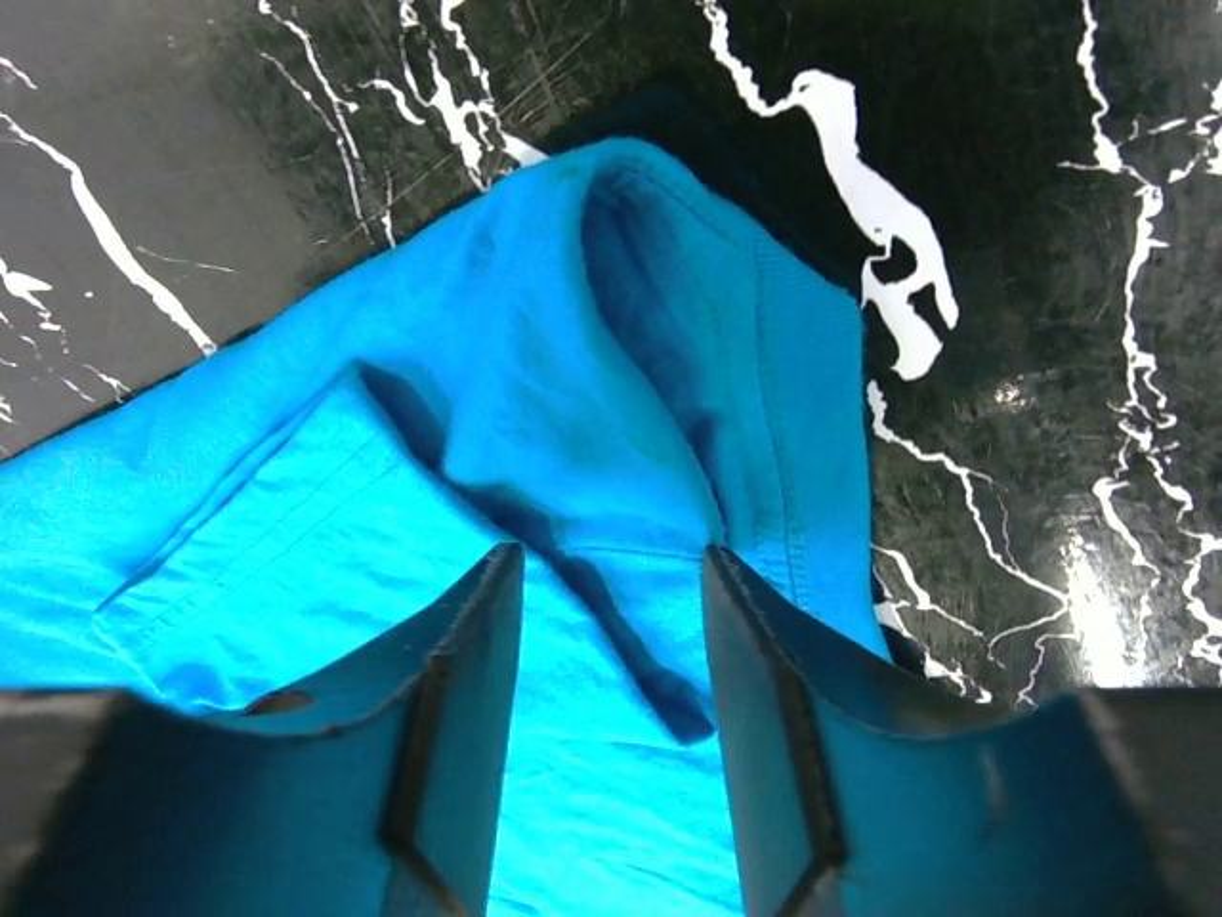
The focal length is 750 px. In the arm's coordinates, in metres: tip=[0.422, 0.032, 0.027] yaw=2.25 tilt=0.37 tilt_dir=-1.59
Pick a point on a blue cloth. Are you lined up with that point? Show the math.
Blue cloth: pixel (592, 371)
Going straight down, the gripper lands at: (625, 527)
Gap right in the image: about -0.005 m
Gap up in the image: about 0.039 m
Image right, in the arm's axes = (cos(yaw), sin(yaw)) = (cos(2.25), sin(2.25)) = (-0.628, 0.778)
Image up, in the arm's axes = (-sin(yaw), cos(yaw)) = (-0.778, -0.628)
Move = gap right * image right + gap up * image up = -0.005 * (-0.628, 0.778) + 0.039 * (-0.778, -0.628) = (-0.027, -0.028) m
New position = tip + move = (0.422, 0.032) + (-0.027, -0.028) = (0.395, 0.004) m
Distance to move = sqrt((-0.027)^2 + (-0.028)^2) = 0.039 m
Lined up (within 0.02 m)? 0.039 >= 0.02, so no
